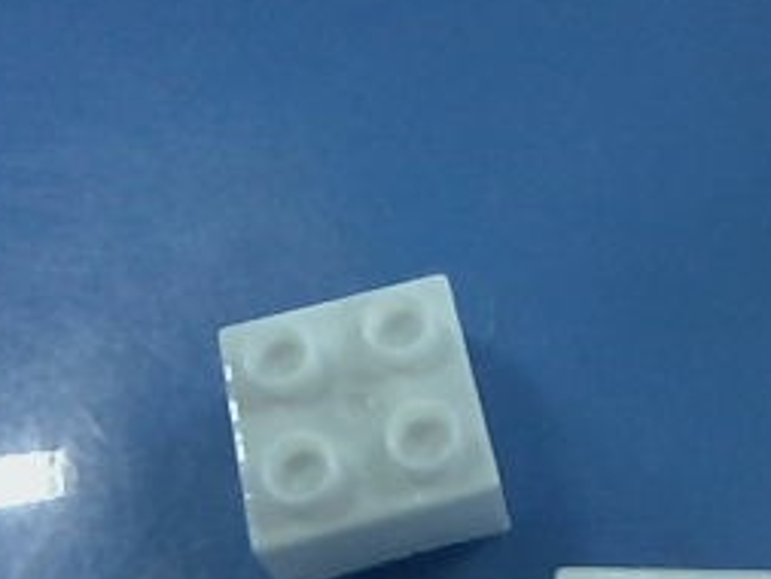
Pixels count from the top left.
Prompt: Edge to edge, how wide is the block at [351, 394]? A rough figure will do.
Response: 3 centimeters

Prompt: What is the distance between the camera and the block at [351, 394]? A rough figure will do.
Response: 19 centimeters

